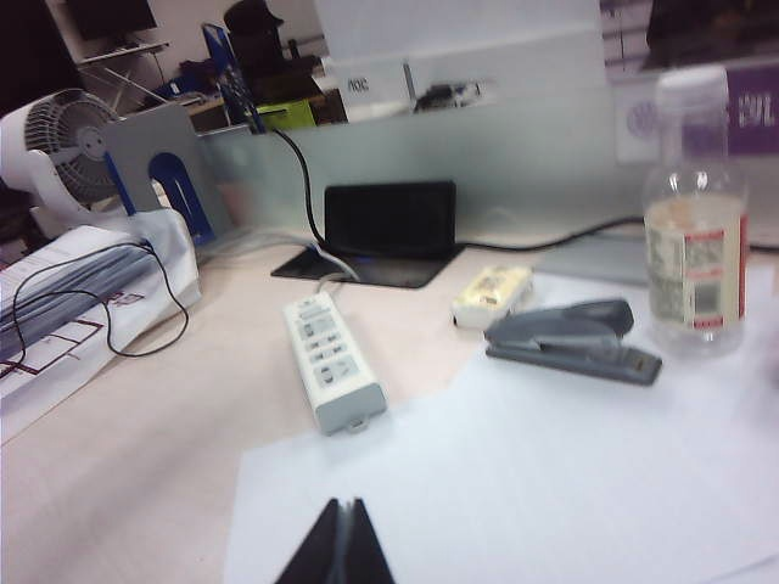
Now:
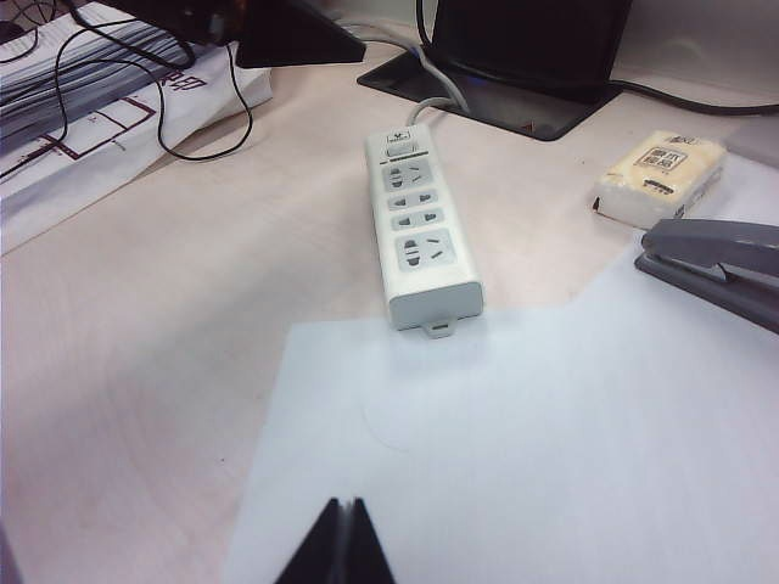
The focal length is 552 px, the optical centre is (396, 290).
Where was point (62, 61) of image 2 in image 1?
[19, 299]
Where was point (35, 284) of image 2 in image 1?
[12, 477]
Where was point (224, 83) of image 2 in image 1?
[160, 293]
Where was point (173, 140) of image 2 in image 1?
[121, 344]
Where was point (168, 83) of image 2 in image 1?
[111, 302]
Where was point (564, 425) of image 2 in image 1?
[452, 464]
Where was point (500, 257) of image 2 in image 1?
[395, 370]
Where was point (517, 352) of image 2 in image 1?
[415, 427]
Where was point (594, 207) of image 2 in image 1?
[454, 324]
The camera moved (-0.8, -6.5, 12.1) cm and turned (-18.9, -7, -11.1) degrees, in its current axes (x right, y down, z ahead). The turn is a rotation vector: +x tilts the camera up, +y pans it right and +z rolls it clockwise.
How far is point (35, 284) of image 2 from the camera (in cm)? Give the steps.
Same point in image 1: (12, 477)
Lens distortion: small
Without the rotation = (12, 477) rotated by (18.9, 7, 11.1) degrees = (106, 220)
Parallax in x = 106 − 35 = 71 px
Pixels from centre = 106 − 396 = -290 px
Depth = (focal length × move right − pixels from centre × move ahead) / parallax = (552 × (-0.8) − (-290) × 12.1) / 71 = (-441.6 − (-3509)) / 71 = 3067.4 / 71 = 43.2 cm
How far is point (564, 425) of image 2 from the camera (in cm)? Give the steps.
Same point in image 1: (452, 464)
Lens distortion: small
Without the rotation = (452, 464) rotated by (18.9, 7, 11.1) degrees = (501, 292)
Parallax in y = 292 − 425 = -133 px
Pixels from centre = 292 − 290 = 2 px
Depth = (focal length × move down − pixels from centre × move ahead) / parallax = (552 × (-6.5) − 2 × 12.1) / (-133) = (-3588 − 24.2) / (-133) = -3612.2 / (-133) = 27.2 cm
